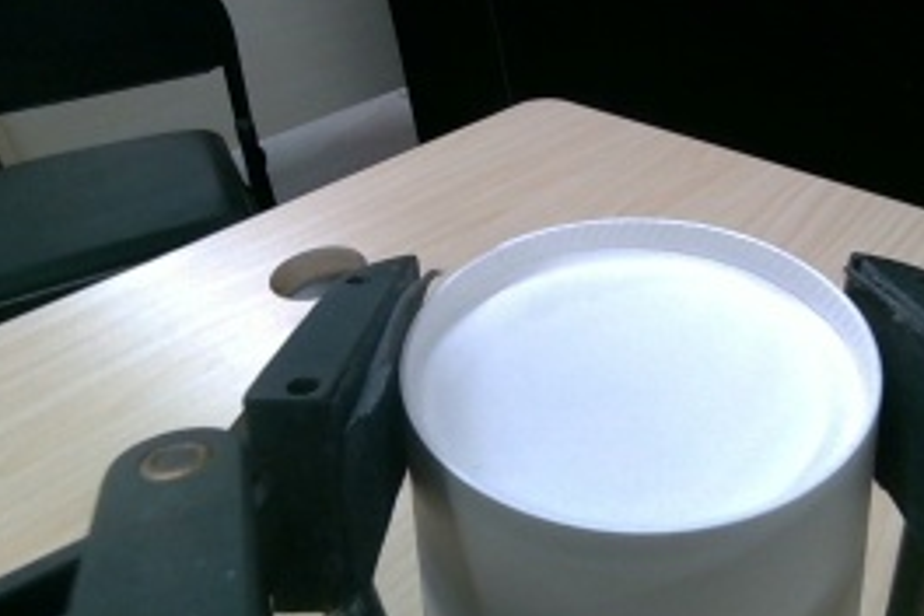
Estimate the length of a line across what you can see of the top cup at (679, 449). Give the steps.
Real size ≈ 4.8 cm
Opposite edges: (414, 449), (873, 449)
Size in pixels = 873 - 414 = 459 px
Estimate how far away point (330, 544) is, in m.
0.073
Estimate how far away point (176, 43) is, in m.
0.819
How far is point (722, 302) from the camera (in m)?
0.099
